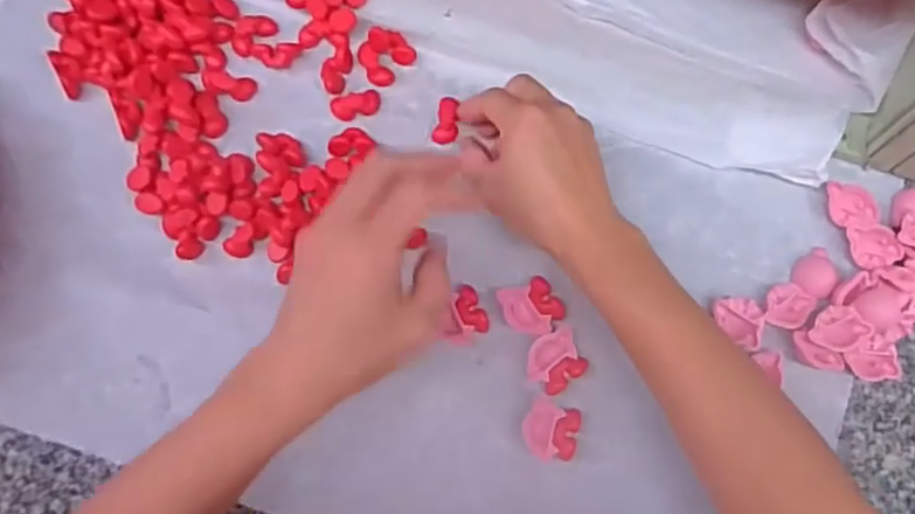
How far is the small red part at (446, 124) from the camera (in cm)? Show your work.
Opposite edges: (452, 97), (441, 145)
Real size ≈ 3.2 cm
Size in pixels = sqrt((452 - 441)^2 + (145 - 97)^2) = 49 px
Focal length ≈ 700 px
Distance = focal length * real size / size in pixels = 700 * 3.2 / 49 = 45.7 cm
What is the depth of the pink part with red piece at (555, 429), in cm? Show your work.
Opposite edges: (521, 424), (577, 447)
Real size ≈ 3.7 cm
Size in pixels = sqrt((577 - 521)^2 + (447 - 424)^2) = 61 px
Distance = focal length * real size / size in pixels = 700 * 3.7 / 61 = 42.5 cm
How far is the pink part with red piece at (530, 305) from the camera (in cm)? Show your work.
Opposite edges: (504, 319), (560, 298)
Real size ≈ 3.7 cm
Size in pixels = sqrt((560 - 504)^2 + (319 - 298)^2) = 60 px
Distance = focal length * real size / size in pixels = 700 * 3.7 / 60 = 43.2 cm
